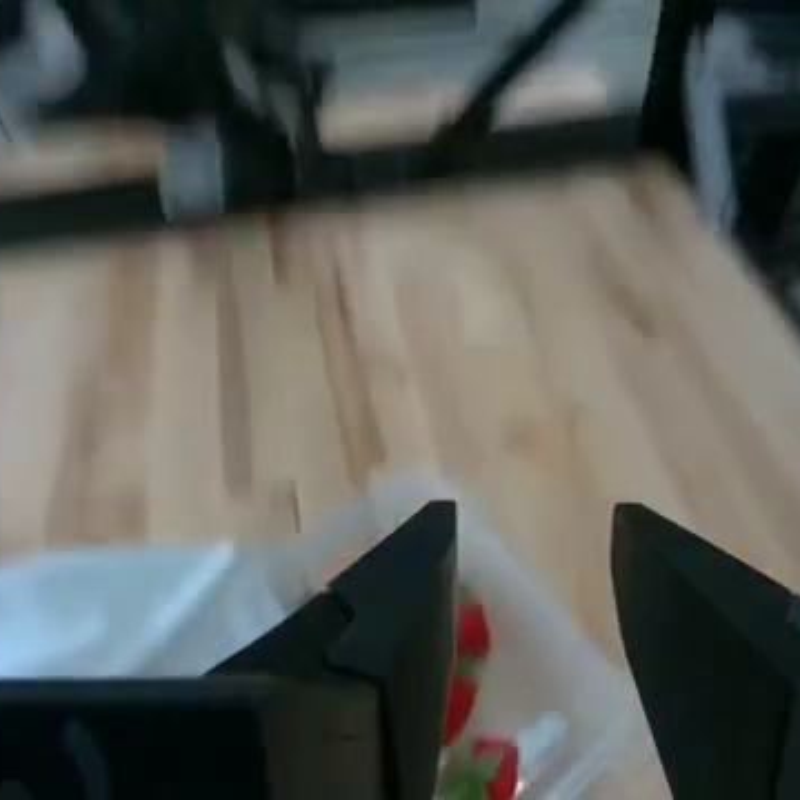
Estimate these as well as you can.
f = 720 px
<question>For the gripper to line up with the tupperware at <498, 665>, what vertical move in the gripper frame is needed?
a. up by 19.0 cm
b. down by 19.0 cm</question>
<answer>b.</answer>
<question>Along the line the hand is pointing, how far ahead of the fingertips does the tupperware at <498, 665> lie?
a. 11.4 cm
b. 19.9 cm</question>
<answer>b.</answer>
